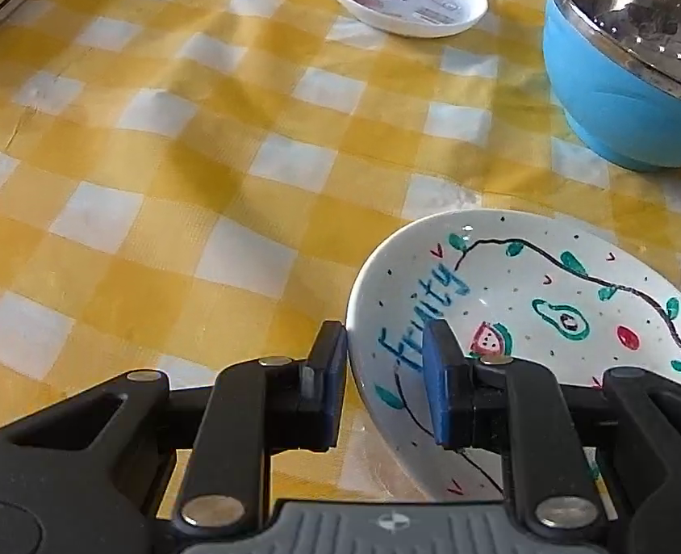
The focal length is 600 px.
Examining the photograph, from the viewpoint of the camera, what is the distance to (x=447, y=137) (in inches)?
10.25

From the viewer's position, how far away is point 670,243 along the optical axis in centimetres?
24.1

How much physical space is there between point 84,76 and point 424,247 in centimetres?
17.8

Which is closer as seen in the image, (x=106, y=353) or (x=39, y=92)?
(x=106, y=353)

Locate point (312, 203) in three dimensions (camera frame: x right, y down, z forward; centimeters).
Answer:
(-1.1, -2.7, 22.6)

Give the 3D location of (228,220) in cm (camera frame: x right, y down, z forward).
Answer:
(-4.0, -2.0, 21.5)

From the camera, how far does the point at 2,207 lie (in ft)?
0.666

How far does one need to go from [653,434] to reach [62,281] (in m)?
0.180

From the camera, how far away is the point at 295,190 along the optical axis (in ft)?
0.751

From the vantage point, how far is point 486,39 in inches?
12.57

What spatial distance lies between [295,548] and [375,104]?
23.5cm

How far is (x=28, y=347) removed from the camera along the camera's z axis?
0.174 m

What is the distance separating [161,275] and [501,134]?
166mm

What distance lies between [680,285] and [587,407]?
16.9 cm

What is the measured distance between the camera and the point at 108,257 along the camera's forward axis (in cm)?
19.9

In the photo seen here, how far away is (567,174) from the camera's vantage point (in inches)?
10.18

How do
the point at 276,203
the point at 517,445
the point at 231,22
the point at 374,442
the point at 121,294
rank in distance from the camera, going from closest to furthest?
1. the point at 517,445
2. the point at 374,442
3. the point at 121,294
4. the point at 276,203
5. the point at 231,22

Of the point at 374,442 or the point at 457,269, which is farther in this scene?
the point at 457,269

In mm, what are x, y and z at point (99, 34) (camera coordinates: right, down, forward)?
(-127, -120, 275)

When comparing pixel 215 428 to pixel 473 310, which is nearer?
pixel 215 428

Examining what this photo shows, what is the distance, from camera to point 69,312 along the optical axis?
184 mm

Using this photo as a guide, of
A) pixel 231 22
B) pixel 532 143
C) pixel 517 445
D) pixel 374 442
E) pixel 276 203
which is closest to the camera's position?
pixel 517 445

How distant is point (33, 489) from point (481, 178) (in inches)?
8.65
